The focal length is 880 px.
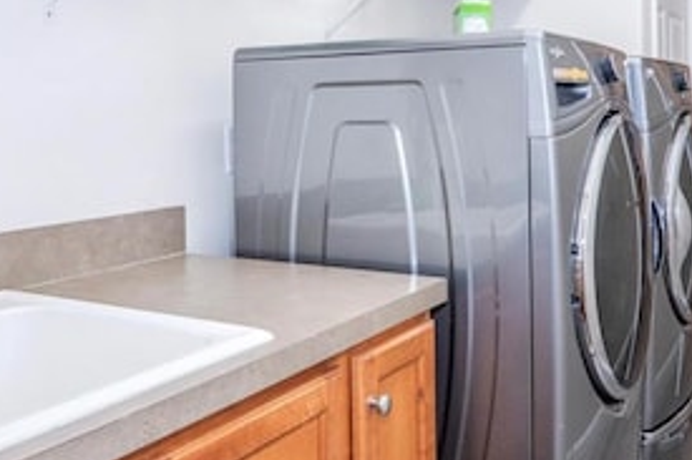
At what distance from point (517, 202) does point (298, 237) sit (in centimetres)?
49

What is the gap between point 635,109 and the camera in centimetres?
211

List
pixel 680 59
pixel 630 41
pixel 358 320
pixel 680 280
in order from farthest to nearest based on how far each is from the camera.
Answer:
pixel 680 59, pixel 630 41, pixel 680 280, pixel 358 320

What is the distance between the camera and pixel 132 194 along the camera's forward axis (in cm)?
181

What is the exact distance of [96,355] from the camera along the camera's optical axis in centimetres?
138

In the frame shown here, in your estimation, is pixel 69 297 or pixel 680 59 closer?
pixel 69 297

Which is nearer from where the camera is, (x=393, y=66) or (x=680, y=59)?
(x=393, y=66)

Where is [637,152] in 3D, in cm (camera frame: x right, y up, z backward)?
(66, 18, -199)

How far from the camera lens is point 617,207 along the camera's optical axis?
1824mm

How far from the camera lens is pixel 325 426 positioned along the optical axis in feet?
4.30

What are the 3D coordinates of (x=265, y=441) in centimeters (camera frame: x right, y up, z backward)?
(-10, -27, -119)

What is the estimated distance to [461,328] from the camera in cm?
167

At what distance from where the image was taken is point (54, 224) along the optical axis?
5.36ft

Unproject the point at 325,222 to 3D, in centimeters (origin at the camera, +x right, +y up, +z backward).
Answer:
(-4, 2, -180)

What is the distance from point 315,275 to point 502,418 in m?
0.42

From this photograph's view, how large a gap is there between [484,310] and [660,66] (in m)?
1.03

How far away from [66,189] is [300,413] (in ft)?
2.28

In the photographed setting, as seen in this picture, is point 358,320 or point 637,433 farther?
point 637,433

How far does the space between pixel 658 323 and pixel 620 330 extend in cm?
46

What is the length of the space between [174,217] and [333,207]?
1.18ft

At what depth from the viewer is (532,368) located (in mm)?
1601

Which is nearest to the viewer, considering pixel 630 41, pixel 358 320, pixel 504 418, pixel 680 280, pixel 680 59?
pixel 358 320

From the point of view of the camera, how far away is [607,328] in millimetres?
1766
